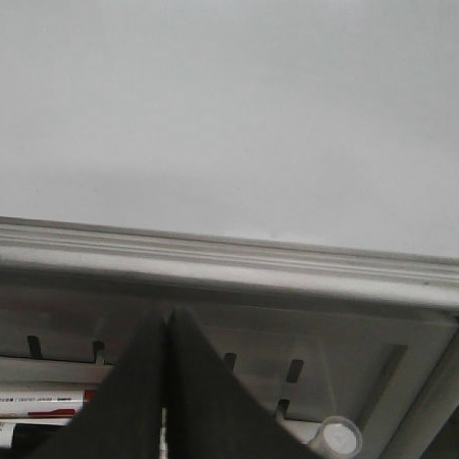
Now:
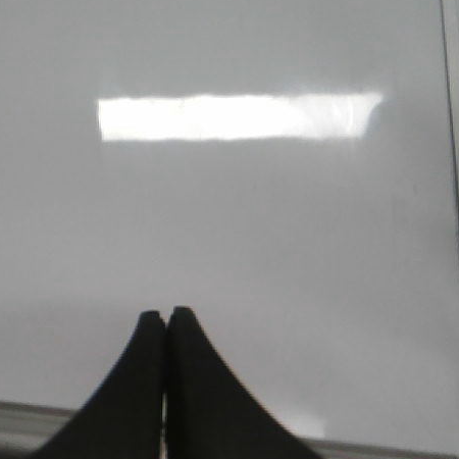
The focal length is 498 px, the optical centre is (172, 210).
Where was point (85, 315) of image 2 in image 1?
[75, 123]
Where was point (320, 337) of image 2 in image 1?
[342, 142]
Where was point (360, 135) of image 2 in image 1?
out of view
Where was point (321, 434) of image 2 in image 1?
[337, 241]
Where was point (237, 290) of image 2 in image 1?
[249, 92]
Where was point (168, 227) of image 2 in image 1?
[169, 20]
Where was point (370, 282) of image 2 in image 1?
[405, 79]
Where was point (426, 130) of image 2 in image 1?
out of view
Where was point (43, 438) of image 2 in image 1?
[38, 249]
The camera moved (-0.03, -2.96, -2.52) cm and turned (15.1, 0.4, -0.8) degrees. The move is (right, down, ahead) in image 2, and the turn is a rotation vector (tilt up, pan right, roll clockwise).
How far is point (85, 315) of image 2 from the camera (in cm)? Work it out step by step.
Match in image 1: (75, 123)
Lens distortion: small
Corrected for the turn = (75, 123) rotated by (-15.1, -0.4, 0.8) degrees = (73, 254)
Disparity in y = 254 − 315 = -61 px
Pixels from centre = 254 − 210 = 44 px
Depth = (focal length × move down − pixels from centre × move ahead) ÷ disparity = (498 × (-2.96) − 44 × (-2.52)) ÷ (-61) = (-1474.08 − (-110.88)) ÷ (-61) = -1363.2 ÷ (-61) = 22.3 cm
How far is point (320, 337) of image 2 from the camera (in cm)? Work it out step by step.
Match in image 1: (342, 142)
Lens distortion: small
Corrected for the turn = (342, 142) rotated by (-15.1, -0.4, 0.8) degrees = (338, 276)
Disparity in y = 276 − 337 = -61 px
Pixels from centre = 276 − 210 = 66 px
Depth = (focal length × move down − pixels from centre × move ahead) ÷ disparity = (498 × (-2.96) − 66 × (-2.52)) ÷ (-61) = (-1474.08 − (-166.32)) ÷ (-61) = -1307.76 ÷ (-61) = 21.4 cm
